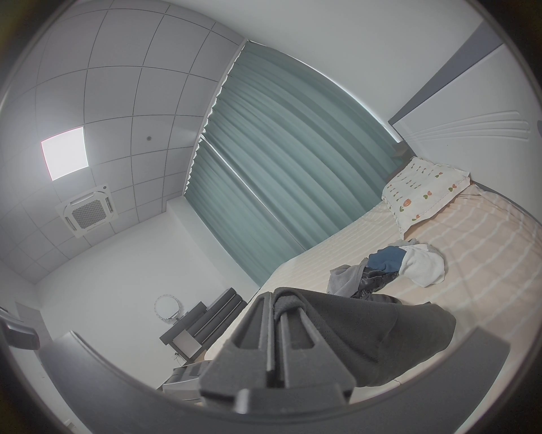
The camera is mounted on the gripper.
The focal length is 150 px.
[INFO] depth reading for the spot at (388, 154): 3.7 feet
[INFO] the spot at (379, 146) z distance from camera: 3.8 feet
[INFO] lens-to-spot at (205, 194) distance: 9.1 feet
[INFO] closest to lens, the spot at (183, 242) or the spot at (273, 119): The spot at (273, 119)
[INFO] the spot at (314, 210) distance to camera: 5.8 feet
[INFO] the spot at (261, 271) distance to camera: 9.2 feet
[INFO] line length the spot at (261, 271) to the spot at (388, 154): 8.9 feet
